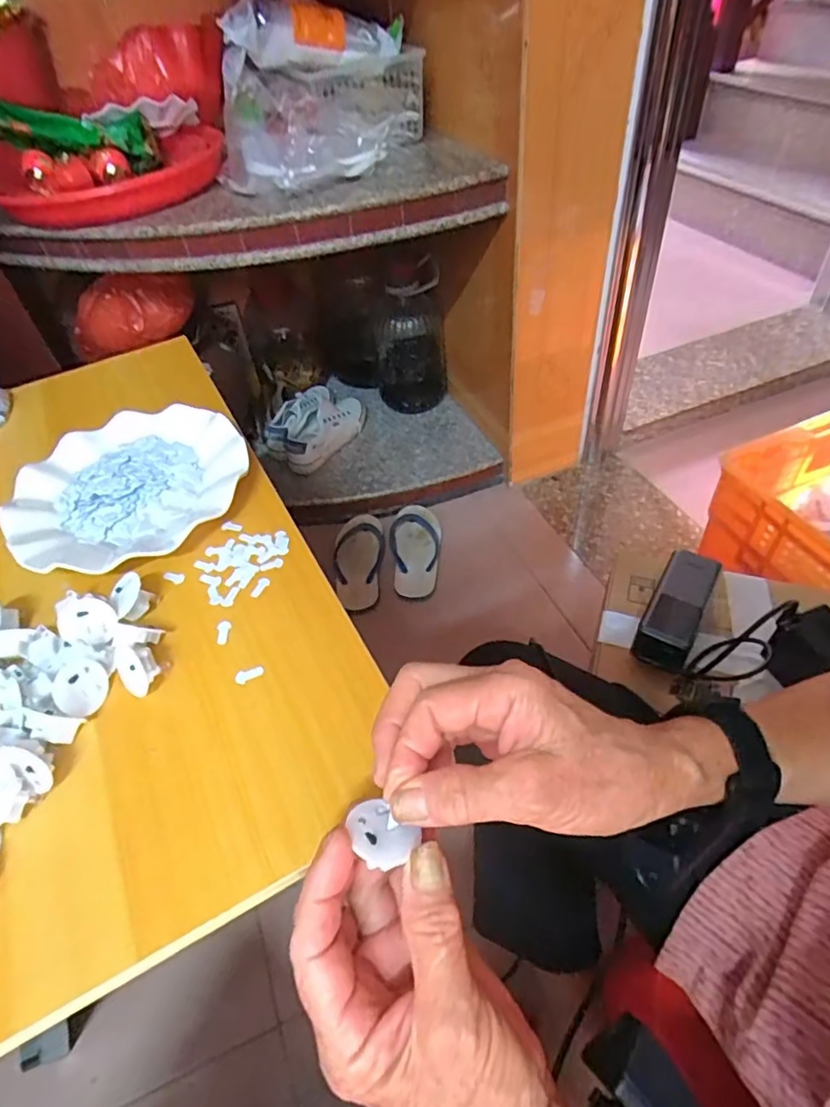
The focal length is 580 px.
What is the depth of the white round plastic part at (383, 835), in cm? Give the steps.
Edges: (348, 812), (408, 859)
Actual size ≈ 3.3 cm
Size in the image = √((408 − 348)² + (859 − 812)²) = 76 px
Distance from the camera = focal length × actual size ÷ size in the image = 580 × 3.3 ÷ 76 = 25.2 cm
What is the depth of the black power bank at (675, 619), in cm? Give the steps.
Edges: (698, 554), (652, 667)
Actual size ≈ 13.1 cm
Size in the image = √((698 − 652)² + (667 − 554)²) = 122 px
Distance from the camera = focal length × actual size ÷ size in the image = 580 × 13.1 ÷ 122 = 62.3 cm
